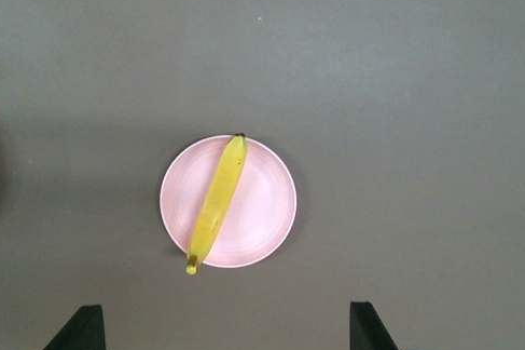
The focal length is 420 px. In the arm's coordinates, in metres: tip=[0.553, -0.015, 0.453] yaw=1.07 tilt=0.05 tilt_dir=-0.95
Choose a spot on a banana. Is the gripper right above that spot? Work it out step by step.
Banana: at (216, 204)
Spot straight below the gripper: (250, 151)
Offset right in the picture: about -0.048 m
Offset up in the picture: about -0.072 m
Picture right, in the arm's axes = (cos(yaw), sin(yaw)) = (cos(1.07), sin(1.07)) = (0.480, 0.877)
Picture up, in the arm's axes = (-sin(yaw), cos(yaw)) = (-0.877, 0.480)
Move = offset right * picture right + offset up * picture up = -0.048 * (0.480, 0.877) + (-0.072) * (-0.877, 0.480) = (0.040, -0.077) m
New position = tip + move = (0.553, -0.015) + (0.040, -0.077) = (0.593, -0.092) m
Length of the move = sqrt(0.040^2 + (-0.077)^2) = 0.087 m
Lined up (within 0.02 m)? 0.087 >= 0.02, so no
